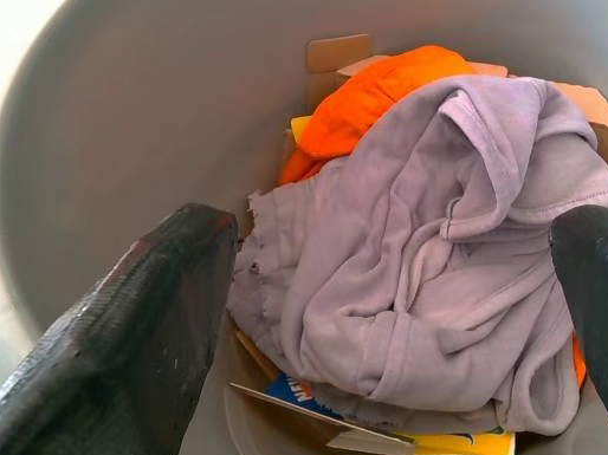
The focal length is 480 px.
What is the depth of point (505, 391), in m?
0.257
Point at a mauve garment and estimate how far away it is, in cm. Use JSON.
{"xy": [452, 259], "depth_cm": 29.9}
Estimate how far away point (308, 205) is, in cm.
33.4
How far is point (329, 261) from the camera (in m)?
0.294
